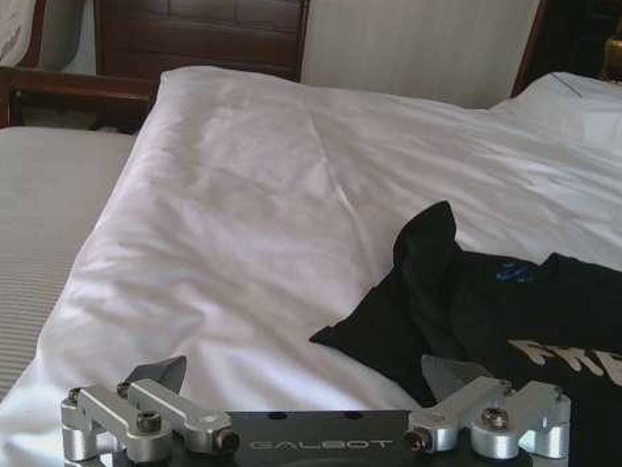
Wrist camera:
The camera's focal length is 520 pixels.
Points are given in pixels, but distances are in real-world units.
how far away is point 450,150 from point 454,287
23.9 inches

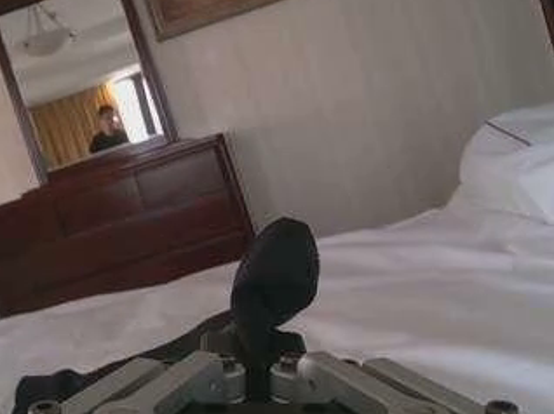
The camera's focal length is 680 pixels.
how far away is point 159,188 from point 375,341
88.2 inches

